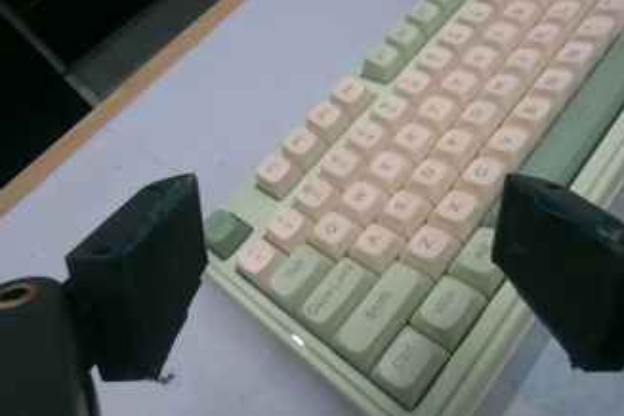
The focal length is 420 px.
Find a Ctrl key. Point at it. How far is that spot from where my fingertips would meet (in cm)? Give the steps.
Where the fingertips would meet: at (347, 209), depth ≈ 10.8 cm
Ctrl key: at (407, 367), depth ≈ 13.3 cm
Ahead = object depth - fingertip depth = 13.3 - 10.8 = 2.5 cm
Right of the fingertips ≈ 2.1 cm
Down from the fingertips ≈ 5.0 cm
Distance = √(ahead² + right² + down²) = √(2.5² + 2.1² + 5.0²) = 6.0 cm
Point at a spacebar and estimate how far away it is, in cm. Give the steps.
Pixel: (567, 145)
Edges: (578, 94), (613, 120)
Size in the image = √((613 - 578)² + (120 - 94)²) = 44 px
Actual size ≈ 1.7 cm
Distance = focal length · actual size / size in the image = 420 · 1.7 / 44 = 16.2 cm
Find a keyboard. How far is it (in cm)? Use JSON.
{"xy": [500, 88], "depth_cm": 18.5}
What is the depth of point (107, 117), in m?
0.418
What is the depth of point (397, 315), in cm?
14.5
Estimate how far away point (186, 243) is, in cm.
9.5
